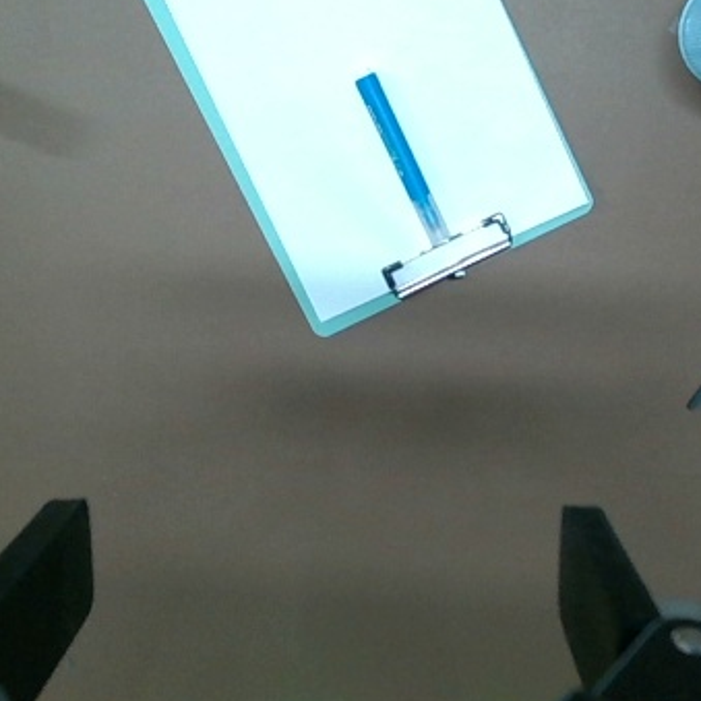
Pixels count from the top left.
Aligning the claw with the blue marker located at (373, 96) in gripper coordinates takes 0.6 cm to the right and 10.9 cm up.
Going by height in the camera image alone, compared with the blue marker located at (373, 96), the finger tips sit lower.
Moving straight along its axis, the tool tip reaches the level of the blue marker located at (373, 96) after 40.2 cm.
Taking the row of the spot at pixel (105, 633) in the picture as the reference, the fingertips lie above it.
